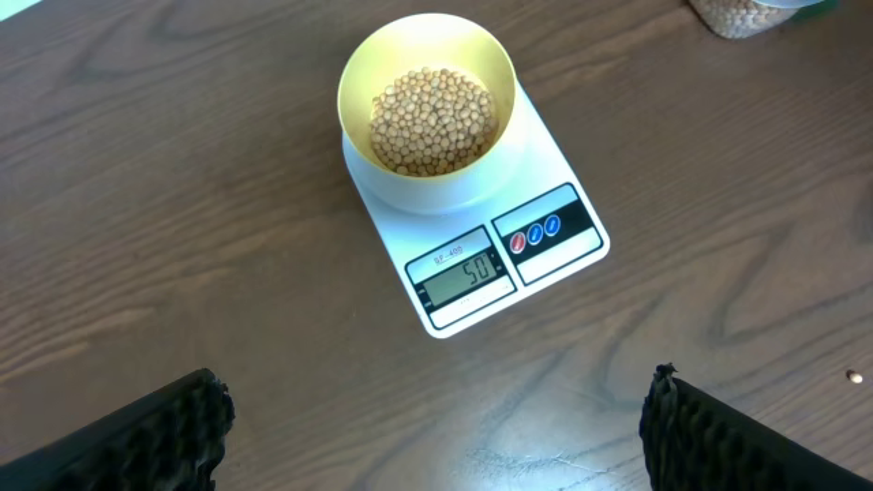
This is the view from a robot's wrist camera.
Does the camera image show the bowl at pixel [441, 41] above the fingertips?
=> Yes
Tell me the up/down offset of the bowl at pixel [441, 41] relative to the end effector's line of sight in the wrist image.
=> Up: 0.065 m
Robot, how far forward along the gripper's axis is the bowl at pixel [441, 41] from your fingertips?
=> About 0.276 m
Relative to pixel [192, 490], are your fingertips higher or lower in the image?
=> Higher
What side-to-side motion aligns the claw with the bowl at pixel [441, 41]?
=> Right: 0.001 m
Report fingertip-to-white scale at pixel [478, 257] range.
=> About 0.237 m
